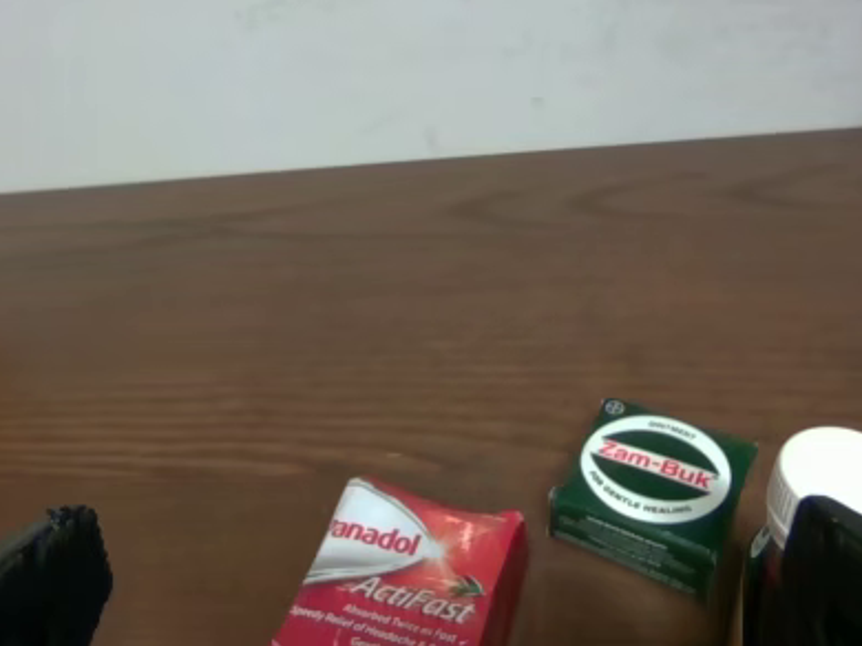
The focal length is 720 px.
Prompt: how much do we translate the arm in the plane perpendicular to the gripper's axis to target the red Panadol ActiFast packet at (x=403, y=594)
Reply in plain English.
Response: Roughly 0.6cm to the left and 12.0cm down.

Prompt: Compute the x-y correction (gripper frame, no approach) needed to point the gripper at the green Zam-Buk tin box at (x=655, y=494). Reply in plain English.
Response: It's 8.6cm to the right and 11.5cm down in the gripper's frame.

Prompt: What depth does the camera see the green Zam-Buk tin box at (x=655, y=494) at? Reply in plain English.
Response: It's roughly 26.6cm from the lens.

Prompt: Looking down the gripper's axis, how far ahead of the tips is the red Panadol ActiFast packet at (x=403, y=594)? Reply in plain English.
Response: Roughly 9.3cm ahead of the tips.

